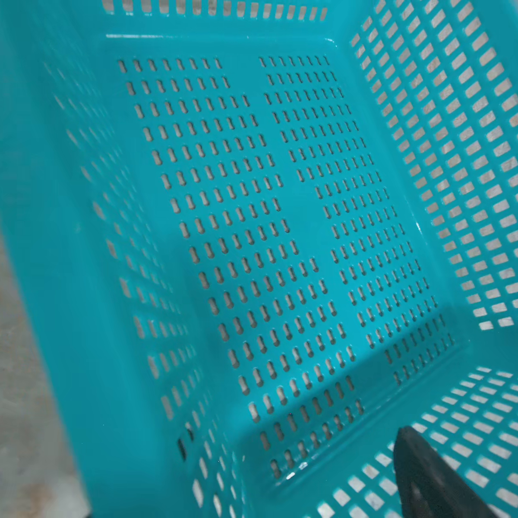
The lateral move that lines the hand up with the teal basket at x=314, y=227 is 1.3 centimetres right.
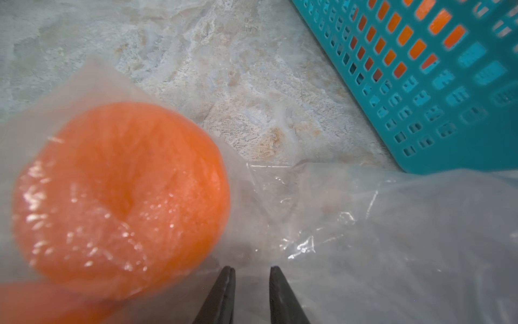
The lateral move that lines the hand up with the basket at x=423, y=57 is 9.4 centimetres right.
